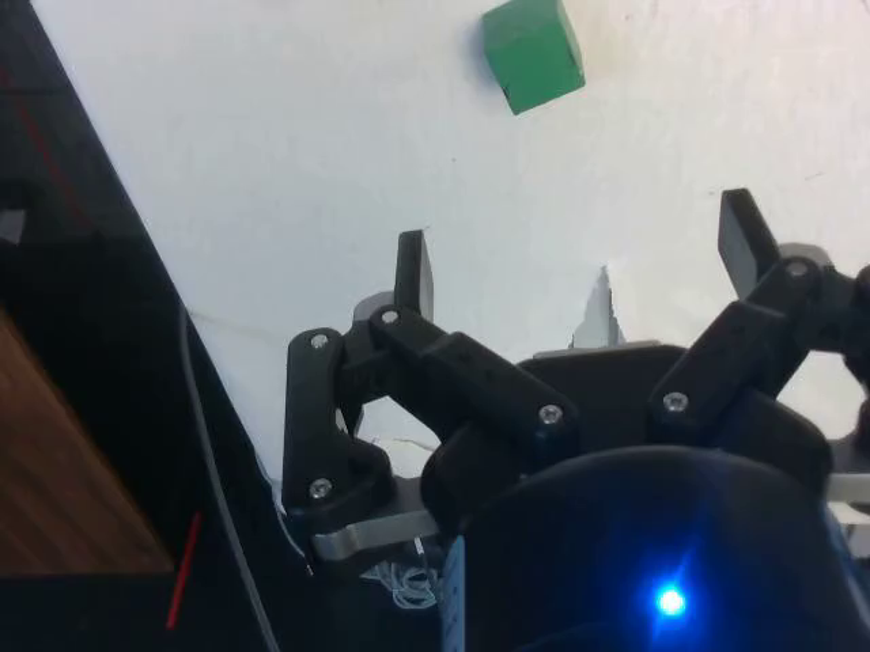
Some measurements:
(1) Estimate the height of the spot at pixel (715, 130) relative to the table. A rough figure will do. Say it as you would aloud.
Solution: zero centimetres
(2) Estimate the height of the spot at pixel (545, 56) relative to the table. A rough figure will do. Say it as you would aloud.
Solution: five centimetres
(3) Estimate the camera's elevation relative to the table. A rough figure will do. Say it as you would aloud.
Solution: fifty-three centimetres
